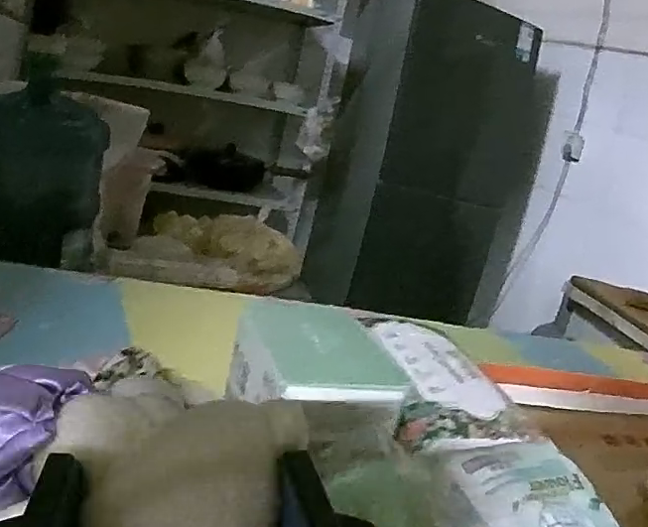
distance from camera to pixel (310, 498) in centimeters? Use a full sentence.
Pixel (310, 498) lies at roughly 10.0 cm from the camera.
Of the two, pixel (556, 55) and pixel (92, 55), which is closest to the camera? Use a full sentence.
In this photo, of pixel (556, 55) and pixel (92, 55), the one closer to the camera is pixel (92, 55).
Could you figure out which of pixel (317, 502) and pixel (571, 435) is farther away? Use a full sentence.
Of pixel (317, 502) and pixel (571, 435), the more distant from the viewpoint is pixel (571, 435).
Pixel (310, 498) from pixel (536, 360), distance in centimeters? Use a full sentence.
The distance separating pixel (310, 498) and pixel (536, 360) is roughly 52.6 cm.
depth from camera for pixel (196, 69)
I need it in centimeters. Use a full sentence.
Measured from the camera, pixel (196, 69) is 193.5 cm away.
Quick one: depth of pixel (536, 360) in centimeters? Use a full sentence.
Pixel (536, 360) has a depth from the camera of 57.7 cm.
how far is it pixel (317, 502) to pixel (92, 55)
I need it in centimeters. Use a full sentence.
The vector from pixel (317, 502) to pixel (92, 55) has a length of 199.6 cm.
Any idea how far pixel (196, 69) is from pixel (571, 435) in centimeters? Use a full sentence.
From pixel (196, 69) to pixel (571, 435) it is 180.0 cm.
